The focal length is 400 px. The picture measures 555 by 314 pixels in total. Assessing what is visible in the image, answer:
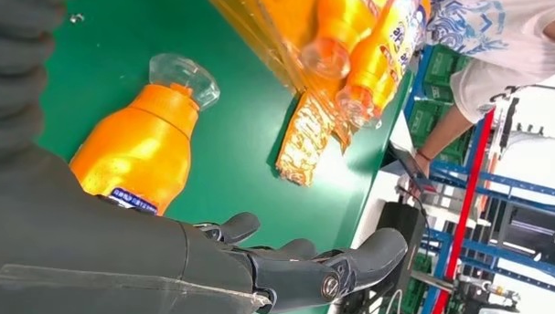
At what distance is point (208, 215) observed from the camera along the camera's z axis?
47.1 cm

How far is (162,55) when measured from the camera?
0.359m

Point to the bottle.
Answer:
(136, 150)

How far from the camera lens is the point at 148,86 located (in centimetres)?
34.9

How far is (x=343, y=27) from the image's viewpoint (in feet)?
1.756

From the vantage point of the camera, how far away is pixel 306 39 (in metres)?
0.538
